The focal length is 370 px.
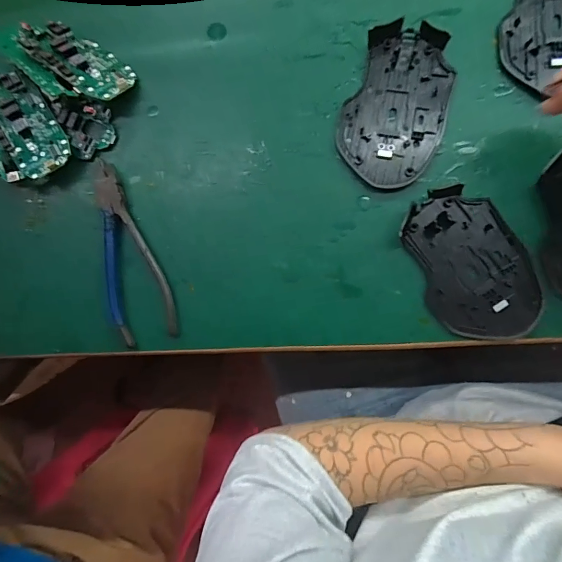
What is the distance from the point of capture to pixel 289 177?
0.956 feet

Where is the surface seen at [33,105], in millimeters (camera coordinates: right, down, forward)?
(-199, -142, 301)

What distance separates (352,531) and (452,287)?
205 millimetres

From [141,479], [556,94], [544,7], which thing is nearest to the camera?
[556,94]

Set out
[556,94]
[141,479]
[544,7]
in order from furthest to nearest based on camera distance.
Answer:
1. [141,479]
2. [544,7]
3. [556,94]

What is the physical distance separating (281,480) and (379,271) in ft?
0.560

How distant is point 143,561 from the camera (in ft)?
1.657

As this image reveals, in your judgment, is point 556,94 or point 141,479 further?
point 141,479

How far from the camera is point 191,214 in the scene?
0.975ft

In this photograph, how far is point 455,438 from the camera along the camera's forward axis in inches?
11.02

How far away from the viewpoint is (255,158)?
29.4cm

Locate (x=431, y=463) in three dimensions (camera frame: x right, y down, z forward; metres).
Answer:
(0.111, 0.136, 0.277)

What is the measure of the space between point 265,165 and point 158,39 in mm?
140

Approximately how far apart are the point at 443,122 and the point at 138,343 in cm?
29.1

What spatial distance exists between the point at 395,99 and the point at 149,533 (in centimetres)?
60.5

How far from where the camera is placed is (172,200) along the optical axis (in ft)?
0.984

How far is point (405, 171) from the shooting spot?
27.6 cm

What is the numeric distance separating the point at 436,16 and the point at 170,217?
0.249 metres

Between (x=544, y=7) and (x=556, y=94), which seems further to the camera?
(x=544, y=7)

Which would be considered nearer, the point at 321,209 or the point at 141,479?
the point at 321,209

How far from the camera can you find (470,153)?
0.274m

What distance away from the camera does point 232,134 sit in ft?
0.975

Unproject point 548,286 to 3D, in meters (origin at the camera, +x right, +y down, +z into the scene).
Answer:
(0.189, 0.004, 0.264)
